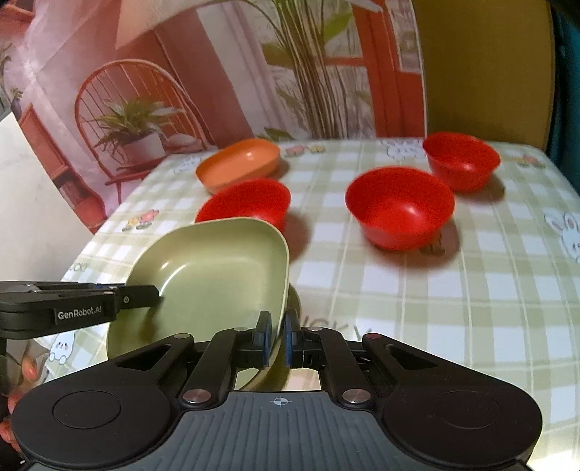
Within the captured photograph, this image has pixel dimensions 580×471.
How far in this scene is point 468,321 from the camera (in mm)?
197

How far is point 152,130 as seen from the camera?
2.074ft

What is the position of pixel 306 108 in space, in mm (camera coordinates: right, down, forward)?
(63, -308, 515)

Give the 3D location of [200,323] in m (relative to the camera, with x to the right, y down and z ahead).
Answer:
(-0.056, 0.051, 0.192)

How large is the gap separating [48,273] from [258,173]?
118.7 cm

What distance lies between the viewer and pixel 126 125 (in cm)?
61.5

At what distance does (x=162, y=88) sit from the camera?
0.520 meters

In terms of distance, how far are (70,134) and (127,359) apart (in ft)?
3.047

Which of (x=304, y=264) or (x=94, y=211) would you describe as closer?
(x=304, y=264)

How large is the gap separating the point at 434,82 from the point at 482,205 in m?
0.274

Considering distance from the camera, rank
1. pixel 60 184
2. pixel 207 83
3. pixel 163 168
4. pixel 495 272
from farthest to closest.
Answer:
pixel 60 184
pixel 163 168
pixel 207 83
pixel 495 272

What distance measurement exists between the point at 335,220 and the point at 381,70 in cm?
32.8

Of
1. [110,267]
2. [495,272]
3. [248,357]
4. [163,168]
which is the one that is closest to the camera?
[248,357]

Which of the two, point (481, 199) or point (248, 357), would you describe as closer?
point (248, 357)

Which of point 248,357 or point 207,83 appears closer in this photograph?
point 248,357

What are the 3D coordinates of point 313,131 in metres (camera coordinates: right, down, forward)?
(0.081, -0.272, 0.558)

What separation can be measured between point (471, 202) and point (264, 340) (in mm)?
338

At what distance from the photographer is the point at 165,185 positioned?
0.550m

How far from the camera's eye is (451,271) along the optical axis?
0.235m

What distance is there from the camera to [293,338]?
100 mm

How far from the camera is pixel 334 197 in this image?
0.364m

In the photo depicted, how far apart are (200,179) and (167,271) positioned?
28.4 cm

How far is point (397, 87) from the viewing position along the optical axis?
40.8 centimetres
